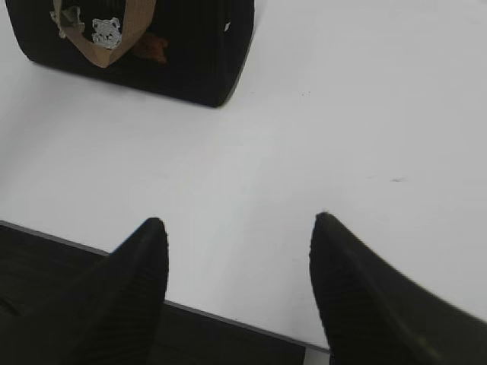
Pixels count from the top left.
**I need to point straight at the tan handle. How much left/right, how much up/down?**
I'd say 90 millimeters to the left and 62 millimeters up.

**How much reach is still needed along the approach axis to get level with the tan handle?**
Looks like 285 millimeters.

